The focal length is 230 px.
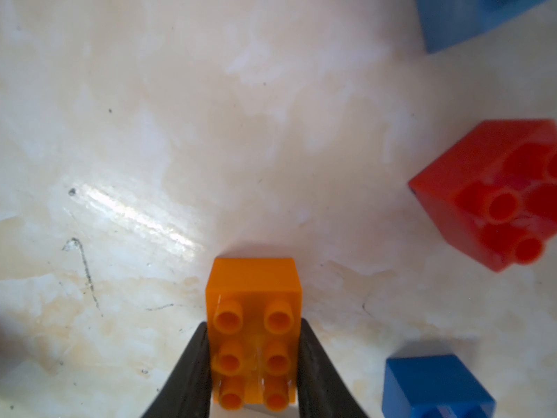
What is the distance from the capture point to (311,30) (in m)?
0.074

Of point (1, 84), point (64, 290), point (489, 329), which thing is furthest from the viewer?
point (489, 329)

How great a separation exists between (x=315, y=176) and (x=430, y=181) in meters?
0.037

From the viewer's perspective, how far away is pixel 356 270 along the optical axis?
0.326ft

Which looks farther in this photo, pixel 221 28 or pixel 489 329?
pixel 489 329

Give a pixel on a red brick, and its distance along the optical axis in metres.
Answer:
(507,195), 0.072 metres

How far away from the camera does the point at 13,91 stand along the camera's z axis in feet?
0.226

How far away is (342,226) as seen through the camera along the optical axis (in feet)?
0.306

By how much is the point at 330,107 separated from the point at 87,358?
0.144 metres

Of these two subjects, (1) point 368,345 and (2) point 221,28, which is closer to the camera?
(2) point 221,28

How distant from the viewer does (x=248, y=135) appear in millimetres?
81

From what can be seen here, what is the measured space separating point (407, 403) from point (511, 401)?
0.069 meters

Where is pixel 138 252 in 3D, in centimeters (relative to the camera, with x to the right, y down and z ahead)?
(-5.6, 1.6, 8.9)

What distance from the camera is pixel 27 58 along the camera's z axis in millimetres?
67

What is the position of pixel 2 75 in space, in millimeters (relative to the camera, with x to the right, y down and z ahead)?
(-91, -41, 67)

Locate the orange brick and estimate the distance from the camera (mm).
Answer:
(254, 286), 79 mm

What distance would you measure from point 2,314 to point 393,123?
0.174 metres

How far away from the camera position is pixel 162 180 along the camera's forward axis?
8.2 centimetres

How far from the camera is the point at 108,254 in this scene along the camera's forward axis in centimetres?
8.8
